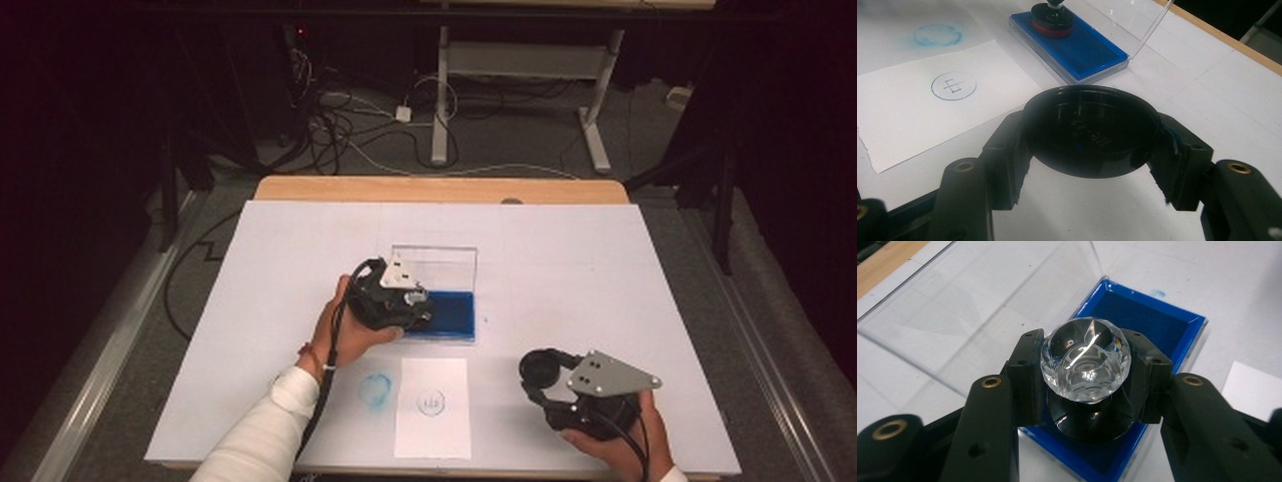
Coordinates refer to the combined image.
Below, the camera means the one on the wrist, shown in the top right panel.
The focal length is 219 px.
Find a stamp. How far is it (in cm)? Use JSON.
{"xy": [1053, 19], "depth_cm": 25.1}
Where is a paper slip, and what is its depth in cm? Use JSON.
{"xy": [906, 115], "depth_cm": 17.7}
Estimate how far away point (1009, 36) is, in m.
0.270
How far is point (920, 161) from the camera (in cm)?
15.7
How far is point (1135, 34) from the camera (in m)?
0.332
